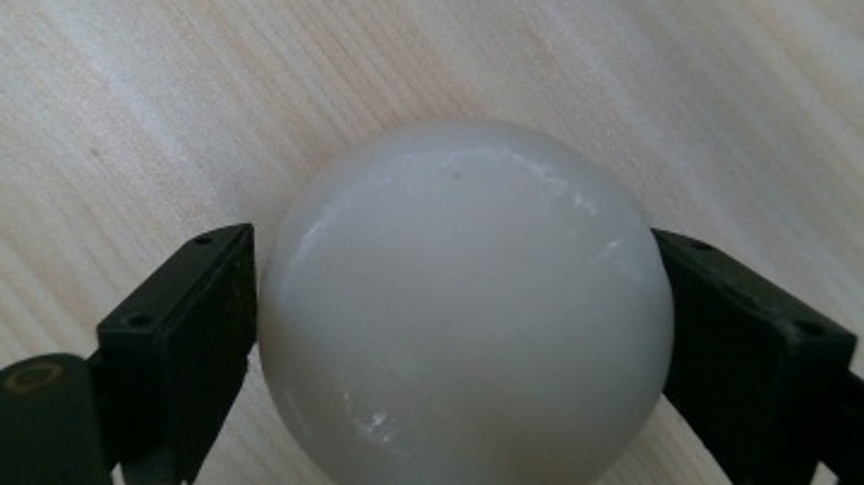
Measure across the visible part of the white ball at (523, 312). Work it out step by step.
True span: about 6.0 cm
Edge pixels: (262, 312), (670, 312)
Apparent span = 670 - 262 = 408 px
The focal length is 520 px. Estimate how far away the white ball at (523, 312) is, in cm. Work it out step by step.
Depth = focal length * true span / apparent span = 520 * 6.0 / 408 = 7.6 cm
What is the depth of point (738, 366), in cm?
7.0
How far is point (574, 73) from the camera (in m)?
0.107
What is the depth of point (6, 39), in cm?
10.7
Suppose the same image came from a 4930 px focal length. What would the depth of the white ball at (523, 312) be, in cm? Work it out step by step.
Depth = focal length * true span / apparent span = 4930 * 6.0 / 408 = 72.5 cm
